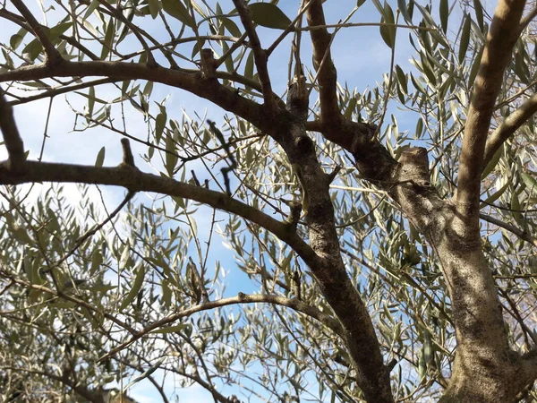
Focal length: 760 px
<question>Identify the one closer to the camera: the spot at (477, 123) or the spot at (419, 176).</question>
<answer>spot at (477, 123)</answer>
<question>Estimate the true distance between the spot at (101, 175) and the bare branch seen at (231, 302). Report lengths in meters. Digits only.</question>
<answer>0.407</answer>
<question>Distance from camera: which is greater, the spot at (332, 106) or the spot at (101, 175)?</question>
<answer>spot at (332, 106)</answer>
